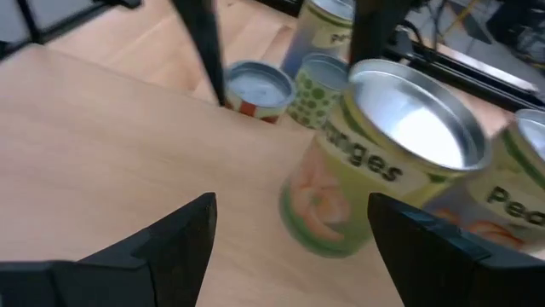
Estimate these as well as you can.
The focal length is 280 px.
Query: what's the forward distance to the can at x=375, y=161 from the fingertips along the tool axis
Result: 11 mm
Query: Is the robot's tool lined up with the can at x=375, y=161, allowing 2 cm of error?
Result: Nope
